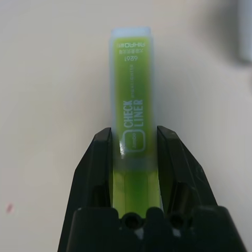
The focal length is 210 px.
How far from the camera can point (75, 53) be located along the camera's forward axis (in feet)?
0.67

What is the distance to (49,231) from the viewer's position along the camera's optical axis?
183 millimetres

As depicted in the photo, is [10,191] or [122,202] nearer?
[122,202]

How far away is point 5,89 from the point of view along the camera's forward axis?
0.21 m

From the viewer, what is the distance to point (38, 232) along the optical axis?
0.606ft

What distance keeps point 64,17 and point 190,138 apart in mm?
174

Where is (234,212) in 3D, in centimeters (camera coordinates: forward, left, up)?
(16.1, -8.3, -6.6)

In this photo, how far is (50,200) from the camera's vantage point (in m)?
0.19

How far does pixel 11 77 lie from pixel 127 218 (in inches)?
8.29

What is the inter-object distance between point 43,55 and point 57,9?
51mm

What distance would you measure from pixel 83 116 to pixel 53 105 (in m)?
0.03

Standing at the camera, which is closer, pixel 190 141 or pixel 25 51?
pixel 190 141

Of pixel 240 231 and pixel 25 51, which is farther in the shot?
pixel 25 51

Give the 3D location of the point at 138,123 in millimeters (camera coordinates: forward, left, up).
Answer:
(110, -7, 1)

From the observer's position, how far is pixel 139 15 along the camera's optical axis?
0.20 metres

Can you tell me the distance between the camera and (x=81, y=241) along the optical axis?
0.06 m

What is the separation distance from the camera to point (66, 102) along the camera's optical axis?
19.9 centimetres
